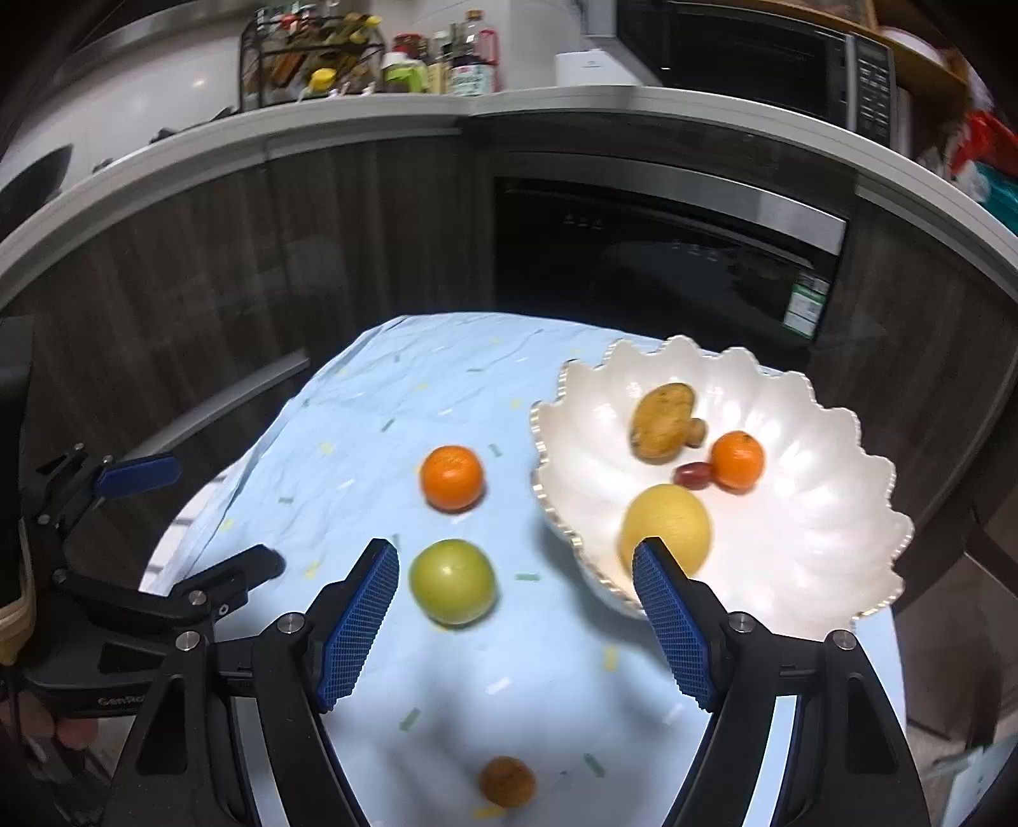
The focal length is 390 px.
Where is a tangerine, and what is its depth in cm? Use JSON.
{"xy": [450, 472], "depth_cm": 25.6}
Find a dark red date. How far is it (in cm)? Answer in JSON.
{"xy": [694, 475], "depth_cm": 26.7}
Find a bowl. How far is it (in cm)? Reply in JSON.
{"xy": [803, 549], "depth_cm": 22.2}
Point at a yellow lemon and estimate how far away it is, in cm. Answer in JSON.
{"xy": [669, 512], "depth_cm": 19.7}
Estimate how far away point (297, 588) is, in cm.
21.3
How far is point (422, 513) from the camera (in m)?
0.268
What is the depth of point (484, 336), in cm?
45.7
